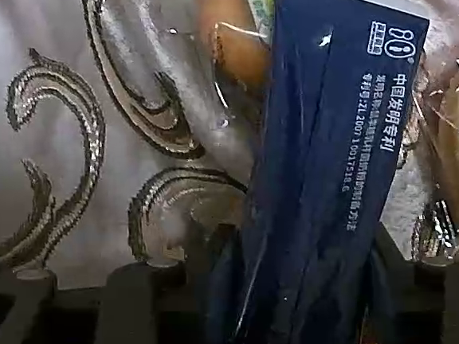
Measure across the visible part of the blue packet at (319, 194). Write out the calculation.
Physical span ≈ 3.1 cm
Endpoints: (251, 178), (382, 209)
Span in the image = √((382 − 251)² + (209 − 178)²) = 135 px
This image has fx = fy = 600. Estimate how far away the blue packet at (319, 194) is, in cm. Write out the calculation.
Distance = focal length × physical span ÷ span in the image = 600 × 3.1 ÷ 135 = 13.8 cm
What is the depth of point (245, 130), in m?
0.169
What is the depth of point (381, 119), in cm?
14.4
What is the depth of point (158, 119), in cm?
17.0
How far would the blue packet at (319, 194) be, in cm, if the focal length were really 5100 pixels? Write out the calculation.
Distance = focal length × physical span ÷ span in the image = 5100 × 3.1 ÷ 135 = 117.1 cm
